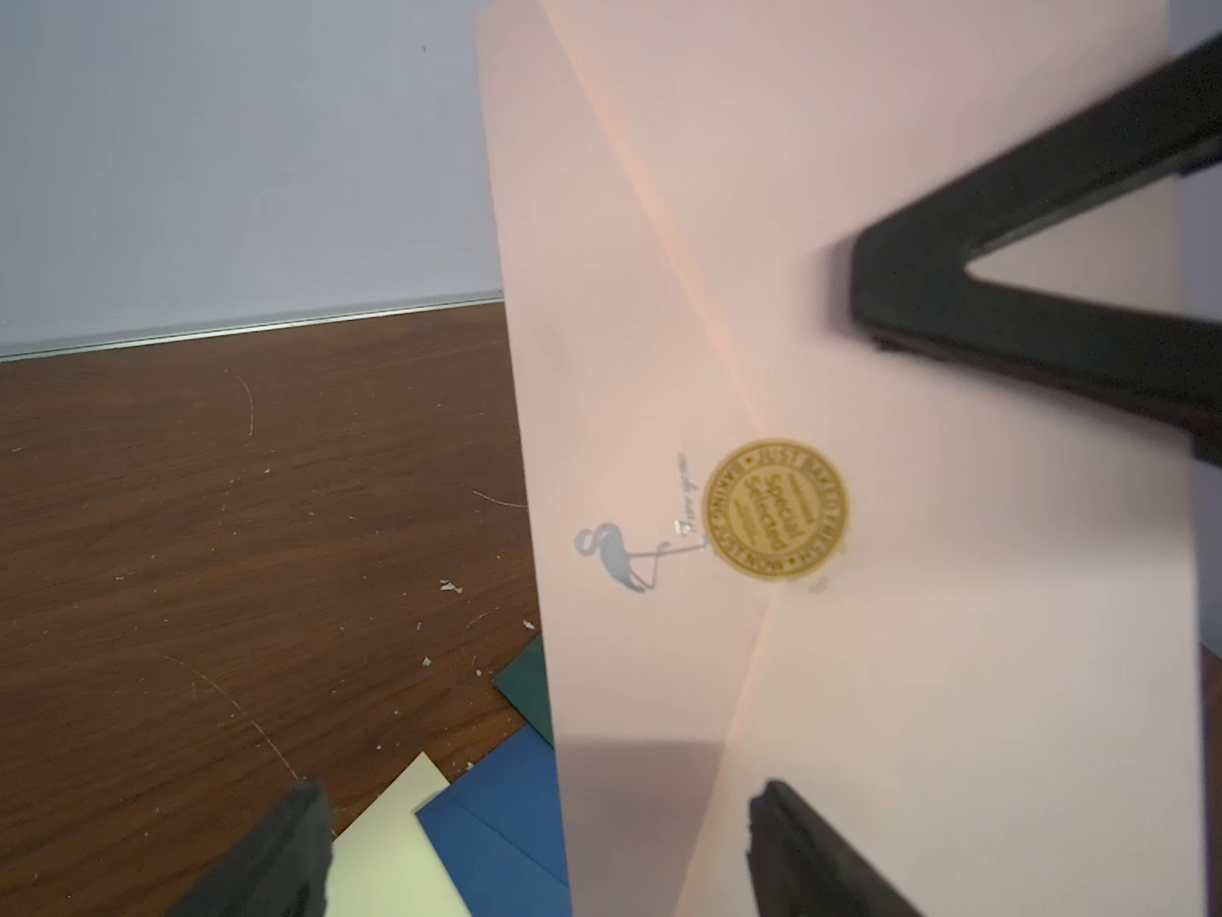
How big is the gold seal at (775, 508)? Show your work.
Real size ~ 2.7 cm
Opposite edges: (775, 440), (775, 578)
Size in the image = 578 - 440 = 138 px
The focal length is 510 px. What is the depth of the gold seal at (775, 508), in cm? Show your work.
Distance from the camera = focal length * real size / size in the image = 510 * 2.7 / 138 = 10.0 cm
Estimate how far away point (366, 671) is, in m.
0.313
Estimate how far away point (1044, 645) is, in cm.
9.0
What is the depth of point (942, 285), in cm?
7.9
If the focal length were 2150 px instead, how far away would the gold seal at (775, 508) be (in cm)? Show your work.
Distance from the camera = focal length * real size / size in the image = 2150 * 2.7 / 138 = 42.1 cm
